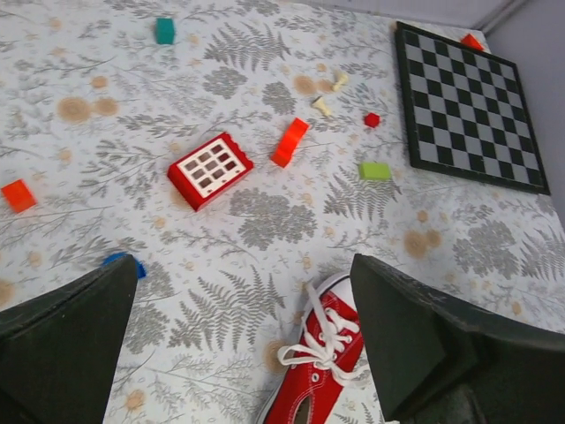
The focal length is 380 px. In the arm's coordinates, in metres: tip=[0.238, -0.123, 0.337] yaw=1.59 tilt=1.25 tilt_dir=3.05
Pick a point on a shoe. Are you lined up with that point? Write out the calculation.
Shoe: at (319, 374)
Going straight down, the gripper lands at: (156, 325)
Error right in the image ≈ 0.186 m
Error up in the image ≈ -0.054 m
Image right, in the arm's axes = (cos(yaw), sin(yaw)) = (cos(1.59), sin(1.59)) = (-0.019, 1.000)
Image up, in the arm's axes = (-sin(yaw), cos(yaw)) = (-1.000, -0.019)
Move = error right × image right + error up × image up = 0.186 × (-0.019, 1.000) + (-0.054) × (-1.000, -0.019) = (0.050, 0.187) m
New position = tip + move = (0.238, -0.123) + (0.050, 0.187) = (0.288, 0.064) m
Distance to move = √(0.050² + 0.187²) = 0.194 m
Lined up (within 0.02 m)? 0.194 ≥ 0.02, so no
